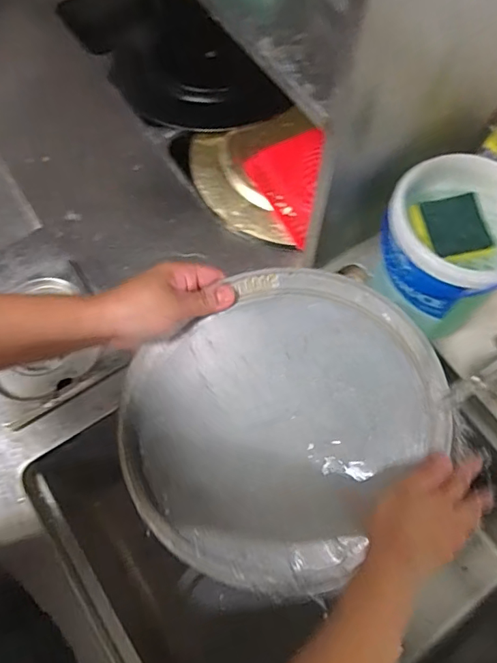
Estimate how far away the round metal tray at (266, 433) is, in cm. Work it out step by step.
Edge pixels: (118, 433), (452, 433)
Physical size: about 31.2 cm
Apparent size = 452 - 118 = 334 px
Focal length: about 500 px
Distance from the camera = focal length * physical size / apparent size = 500 * 31.2 / 334 = 46.7 cm
